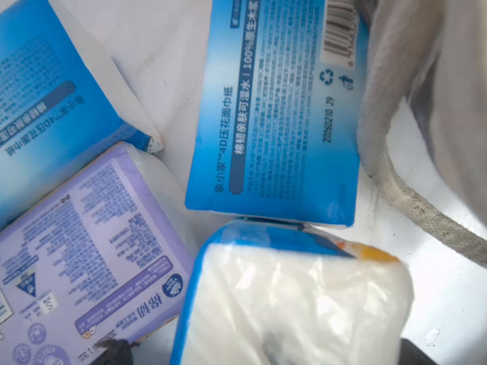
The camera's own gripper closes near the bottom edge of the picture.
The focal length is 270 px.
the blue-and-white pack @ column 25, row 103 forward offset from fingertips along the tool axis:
0.090m
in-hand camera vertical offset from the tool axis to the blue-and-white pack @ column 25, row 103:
0.069m up
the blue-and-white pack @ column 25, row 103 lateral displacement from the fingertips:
0.129m left
